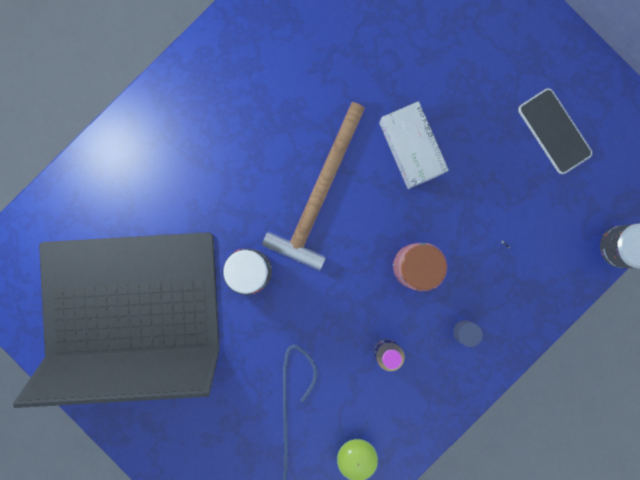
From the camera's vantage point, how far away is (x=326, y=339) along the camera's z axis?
165.2cm

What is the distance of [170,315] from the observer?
5.380ft

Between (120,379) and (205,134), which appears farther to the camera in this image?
(205,134)

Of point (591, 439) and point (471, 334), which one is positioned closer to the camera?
point (471, 334)

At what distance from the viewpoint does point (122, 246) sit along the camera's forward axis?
164.3 cm

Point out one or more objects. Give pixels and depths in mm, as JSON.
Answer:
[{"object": "phone", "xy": [555, 131], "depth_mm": 1649}, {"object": "hammer", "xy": [317, 198], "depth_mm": 1630}]

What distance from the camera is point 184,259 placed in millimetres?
1642

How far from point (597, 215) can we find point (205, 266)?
69.4cm

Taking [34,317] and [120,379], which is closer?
[120,379]

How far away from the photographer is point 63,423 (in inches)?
90.61

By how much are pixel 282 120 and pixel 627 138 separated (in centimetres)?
60.8

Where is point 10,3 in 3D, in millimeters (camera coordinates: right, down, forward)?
(-762, -583, 2319)

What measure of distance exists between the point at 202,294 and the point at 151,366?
0.509ft

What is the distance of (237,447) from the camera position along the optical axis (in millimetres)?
1649

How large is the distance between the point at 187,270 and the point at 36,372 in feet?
0.996

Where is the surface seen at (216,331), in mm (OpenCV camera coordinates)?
(-180, 159, 1640)

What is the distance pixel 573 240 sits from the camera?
1.654 meters

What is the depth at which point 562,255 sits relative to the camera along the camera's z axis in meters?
1.654
